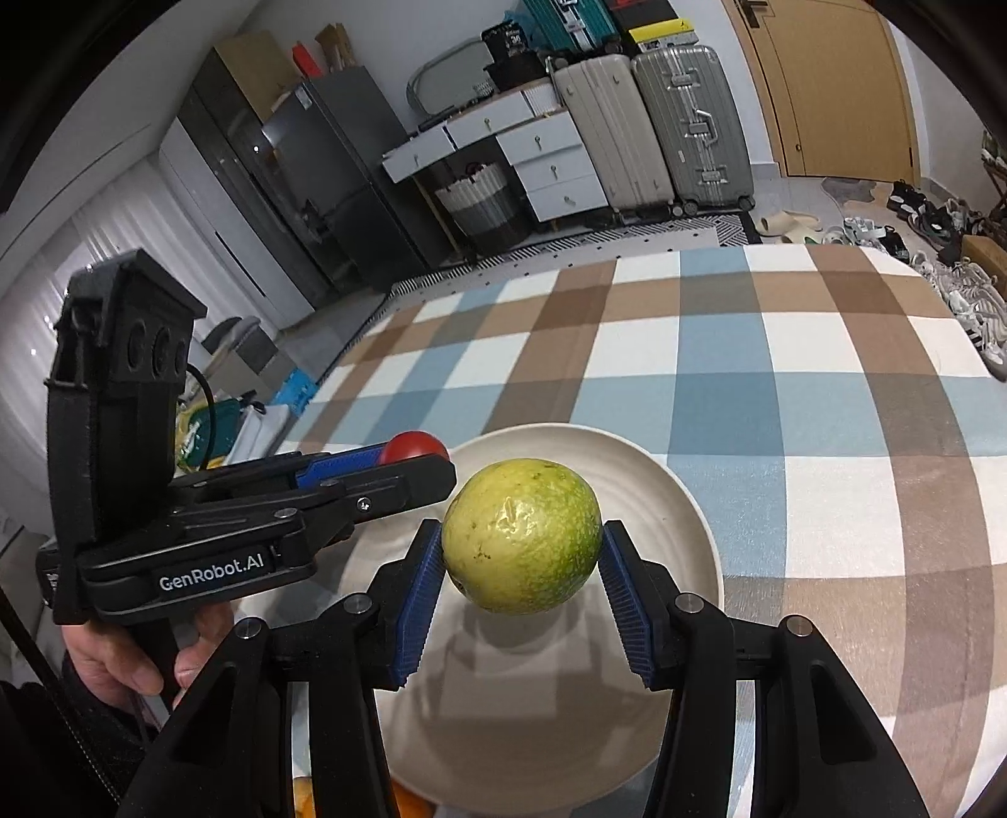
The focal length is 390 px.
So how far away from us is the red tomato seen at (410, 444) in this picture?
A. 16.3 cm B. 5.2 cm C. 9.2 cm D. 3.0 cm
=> A
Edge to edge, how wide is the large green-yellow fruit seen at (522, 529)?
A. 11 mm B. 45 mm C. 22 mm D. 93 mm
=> B
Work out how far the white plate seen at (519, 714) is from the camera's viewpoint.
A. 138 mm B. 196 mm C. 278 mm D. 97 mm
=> A
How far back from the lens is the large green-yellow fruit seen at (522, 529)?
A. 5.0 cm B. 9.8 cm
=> B
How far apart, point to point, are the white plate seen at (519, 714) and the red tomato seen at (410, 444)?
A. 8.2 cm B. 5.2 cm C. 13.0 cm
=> C
